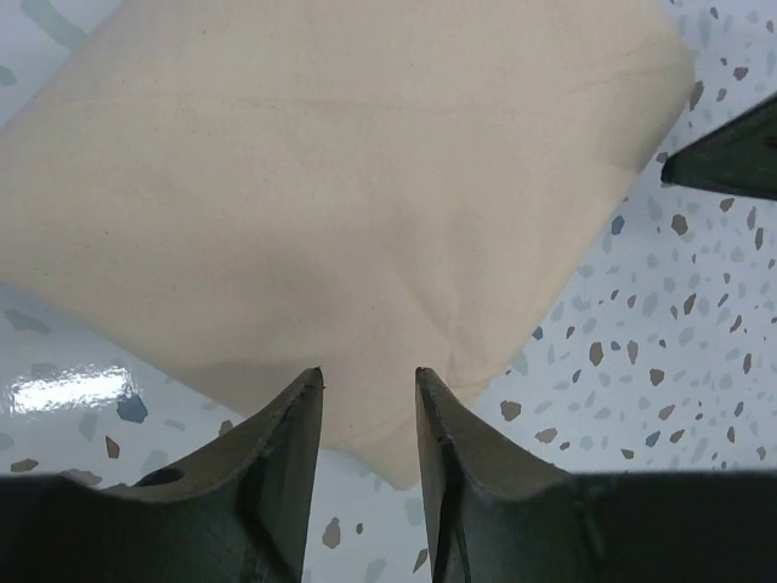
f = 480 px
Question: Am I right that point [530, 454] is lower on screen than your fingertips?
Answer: yes

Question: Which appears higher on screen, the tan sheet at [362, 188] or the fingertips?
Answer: the tan sheet at [362, 188]

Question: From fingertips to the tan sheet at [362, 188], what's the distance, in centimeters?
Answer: 8.5

